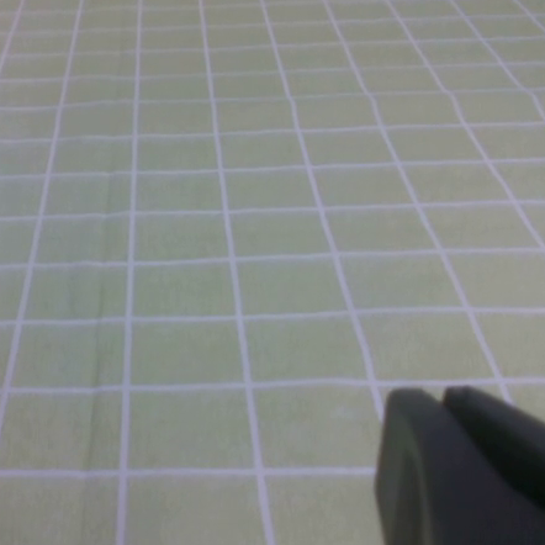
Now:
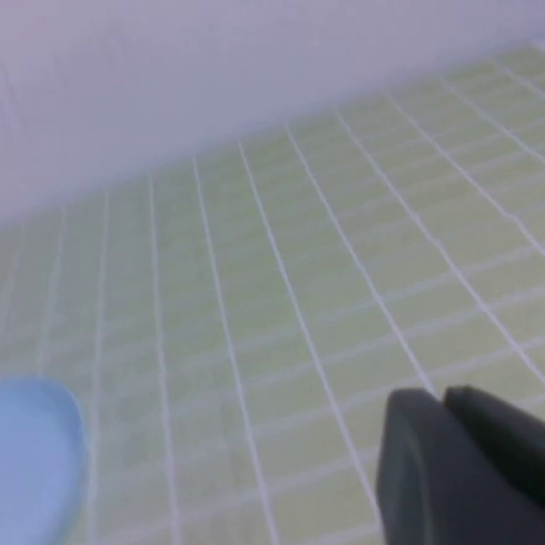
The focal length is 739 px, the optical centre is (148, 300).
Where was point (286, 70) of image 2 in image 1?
out of view
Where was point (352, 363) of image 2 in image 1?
[254, 200]
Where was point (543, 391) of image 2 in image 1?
[430, 266]
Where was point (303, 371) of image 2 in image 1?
[204, 198]
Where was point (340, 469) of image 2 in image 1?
[218, 295]
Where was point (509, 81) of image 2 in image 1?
out of view
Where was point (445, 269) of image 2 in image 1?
[368, 133]
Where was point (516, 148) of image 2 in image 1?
[465, 37]
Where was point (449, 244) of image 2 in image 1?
[378, 111]
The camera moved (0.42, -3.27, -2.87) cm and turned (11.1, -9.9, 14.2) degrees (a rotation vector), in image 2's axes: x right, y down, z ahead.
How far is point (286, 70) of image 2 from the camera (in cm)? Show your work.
In image 1: out of view, so can't triangulate
Estimated depth ≈ 69.4 cm
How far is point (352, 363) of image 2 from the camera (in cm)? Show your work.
In image 1: (254, 200)
Lens distortion: small
Corrected for the turn = (254, 200) rotated by (-11.1, 9.9, -14.2) degrees = (375, 302)
Parallax in y = 302 - 363 = -61 px
Pixels from centre = 302 - 300 = 2 px
Depth = (focal length × move down - pixels from centre × move ahead) / parallax = (739 × (-3.27) - 2 × (-2.87)) / (-61) = (-2416.53 - (-5.74)) / (-61) = -2410.79 / (-61) = 39.5 cm
